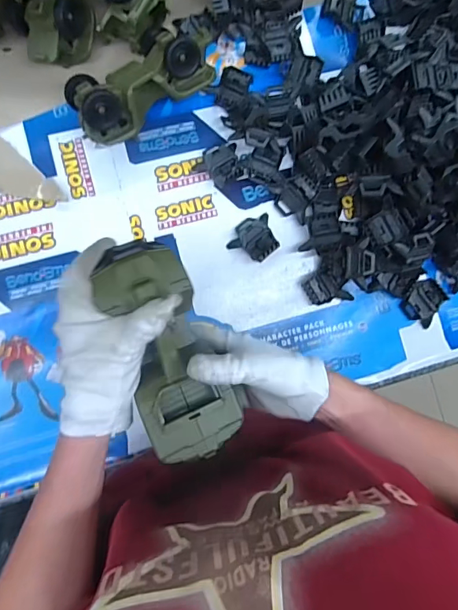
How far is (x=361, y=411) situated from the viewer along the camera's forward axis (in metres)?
0.39

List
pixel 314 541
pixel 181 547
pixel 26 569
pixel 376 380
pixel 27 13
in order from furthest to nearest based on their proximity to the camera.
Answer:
pixel 376 380, pixel 27 13, pixel 26 569, pixel 181 547, pixel 314 541

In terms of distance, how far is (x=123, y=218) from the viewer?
0.55 m

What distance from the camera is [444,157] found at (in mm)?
507

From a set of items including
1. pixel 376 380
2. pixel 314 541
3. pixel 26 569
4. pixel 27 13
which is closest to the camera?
pixel 314 541

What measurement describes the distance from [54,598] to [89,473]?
80mm

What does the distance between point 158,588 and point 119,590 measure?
2.0 centimetres

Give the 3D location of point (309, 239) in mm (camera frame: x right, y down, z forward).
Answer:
(104, -87, 554)

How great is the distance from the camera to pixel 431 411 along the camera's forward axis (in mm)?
1380

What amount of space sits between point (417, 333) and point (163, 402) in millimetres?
375

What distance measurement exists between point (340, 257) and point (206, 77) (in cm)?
28.0

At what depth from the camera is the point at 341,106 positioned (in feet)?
1.69

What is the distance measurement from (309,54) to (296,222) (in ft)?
0.78

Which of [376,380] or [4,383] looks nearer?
[4,383]

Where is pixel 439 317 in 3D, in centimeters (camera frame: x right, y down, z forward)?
(28.2, 1.3, 58.9)

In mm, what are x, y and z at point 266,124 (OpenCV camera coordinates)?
(49, -235, 537)

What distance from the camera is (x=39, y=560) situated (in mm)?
329

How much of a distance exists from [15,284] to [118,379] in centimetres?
27.1

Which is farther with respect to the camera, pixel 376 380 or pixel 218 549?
pixel 376 380

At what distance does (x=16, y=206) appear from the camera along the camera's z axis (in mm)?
531

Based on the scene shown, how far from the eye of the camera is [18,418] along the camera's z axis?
537mm

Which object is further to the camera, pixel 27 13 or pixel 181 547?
pixel 27 13

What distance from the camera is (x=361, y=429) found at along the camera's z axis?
1.273ft
